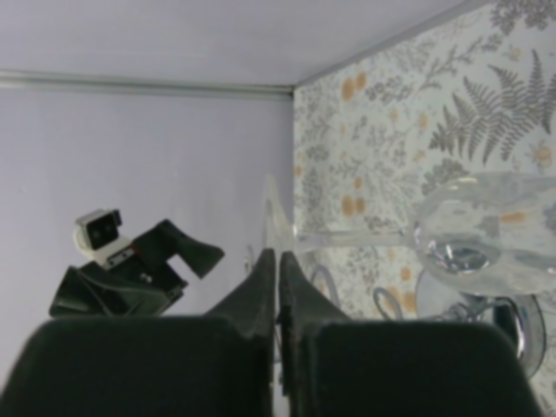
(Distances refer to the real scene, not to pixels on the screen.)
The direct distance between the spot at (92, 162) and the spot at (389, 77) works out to 625 millimetres.
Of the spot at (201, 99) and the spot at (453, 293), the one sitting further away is the spot at (201, 99).
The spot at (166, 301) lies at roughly 354 millimetres from the camera.
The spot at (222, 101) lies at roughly 810 millimetres from the camera.
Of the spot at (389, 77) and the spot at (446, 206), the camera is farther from the spot at (389, 77).
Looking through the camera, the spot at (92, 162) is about 735 millimetres away.
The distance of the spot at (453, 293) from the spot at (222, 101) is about 651 millimetres.
